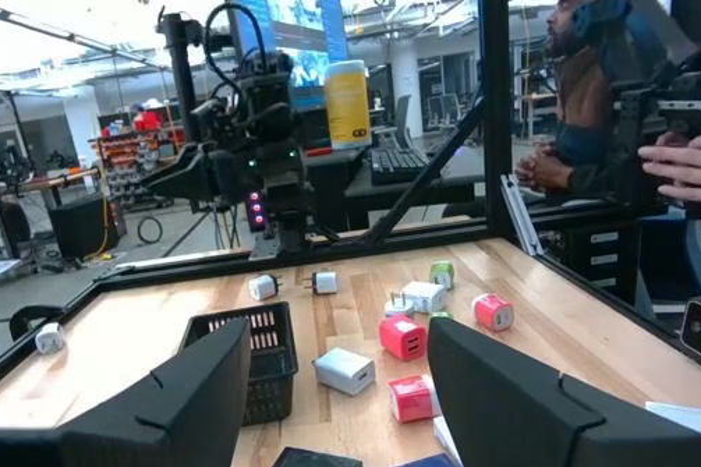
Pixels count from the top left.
Query: What's the biggest dimension of the white charger block located at (344,370), in centimeters? Round it. Spell it out.
Result: six centimetres
Query: Exceeds 8.7 centimetres in width: the white charger block located at (344,370)?
Result: no
Query: Checking: how far is the white charger block located at (344,370) from my camera right now, in centimeters? Round it. Spell it out.
Result: forty-two centimetres
Query: Please report the distance between the lens and the black basket. (Unit: centimeters) Round it. Spell it out.
Result: thirty-nine centimetres
